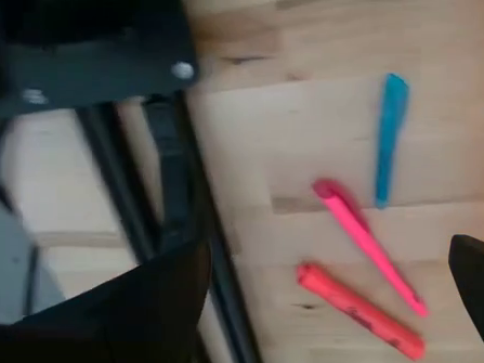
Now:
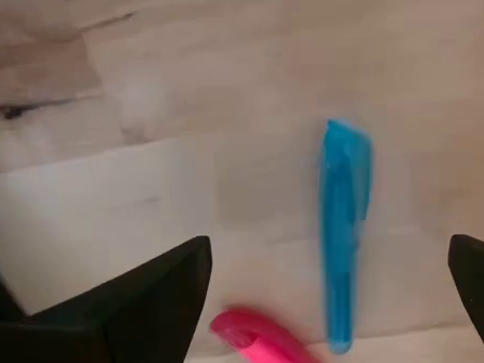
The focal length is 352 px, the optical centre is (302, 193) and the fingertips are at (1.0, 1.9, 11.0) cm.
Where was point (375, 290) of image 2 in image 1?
[402, 174]
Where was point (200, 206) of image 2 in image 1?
[315, 117]
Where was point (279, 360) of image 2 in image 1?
[346, 211]
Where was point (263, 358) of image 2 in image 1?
[338, 208]
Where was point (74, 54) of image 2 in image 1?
[273, 36]
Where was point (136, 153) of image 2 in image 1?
[292, 86]
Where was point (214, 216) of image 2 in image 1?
[321, 123]
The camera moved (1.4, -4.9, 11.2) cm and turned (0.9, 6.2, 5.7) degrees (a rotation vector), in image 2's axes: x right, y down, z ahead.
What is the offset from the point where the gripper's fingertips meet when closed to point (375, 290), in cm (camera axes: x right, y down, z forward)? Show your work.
Same point in image 1: (402, 174)
Lens distortion: small
With the camera's turn undone = (402, 174) rotated by (-0.9, -6.2, -5.7) degrees = (360, 172)
Disparity in y = 172 - 290 = -118 px
Pixels from centre = 172 - 193 = -21 px
Depth = (focal length · move down - pixels from centre · move ahead) / disparity = (352 · (-4.9) - (-21) · 11.2) / (-118) = (-1724.8 - (-235.2)) / (-118) = -1489.6 / (-118) = 12.6 cm
Right of the camera = (x - centre x) · depth / focal length = (375 - 302) · 12.6 / 352 = 2.6 cm
Down from the camera = (y - centre y) · depth / focal length = (290 - 193) · 12.6 / 352 = 3.5 cm
Offset = (right, down, depth) - fingertips = (2.6, 3.5, 12.6) - (1.0, 1.9, 11.0) = (1.6, 1.6, 1.6) cm
Between the fingers? no
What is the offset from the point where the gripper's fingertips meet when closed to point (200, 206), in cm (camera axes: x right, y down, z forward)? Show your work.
Same point in image 1: (315, 117)
Lens distortion: small
With the camera's turn undone = (315, 117) rotated by (-0.9, -6.2, -5.7) degrees = (270, 124)
Disparity in y = 124 - 206 = -82 px
Pixels from centre = 124 - 193 = -69 px
Depth = (focal length · move down - pixels from centre · move ahead) / disparity = (352 · (-4.9) - (-69) · 11.2) / (-82) = (-1724.8 - (-772.8)) / (-82) = -952 / (-82) = 11.6 cm
Right of the camera = (x - centre x) · depth / focal length = (200 - 302) · 11.6 / 352 = -3.4 cm
Down from the camera = (y - centre y) · depth / focal length = (206 - 193) · 11.6 / 352 = 0.4 cm
Offset = (right, down, depth) - fingertips = (-3.4, 0.4, 11.6) - (1.0, 1.9, 11.0) = (-4.4, -1.5, 0.6) cm
Between the fingers? maybe
